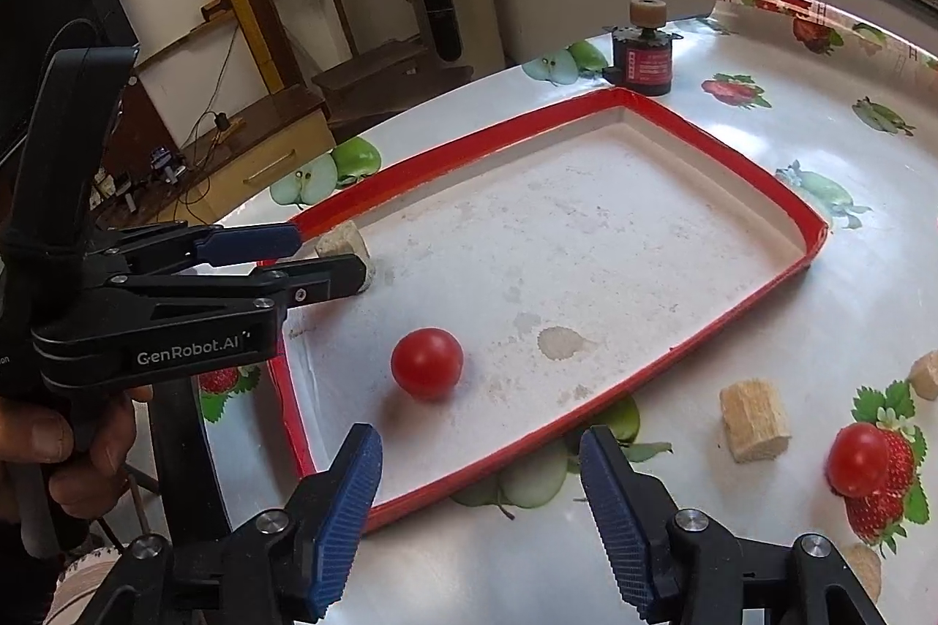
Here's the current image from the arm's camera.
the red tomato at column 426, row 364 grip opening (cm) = 3.3
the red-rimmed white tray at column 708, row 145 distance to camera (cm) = 26.0
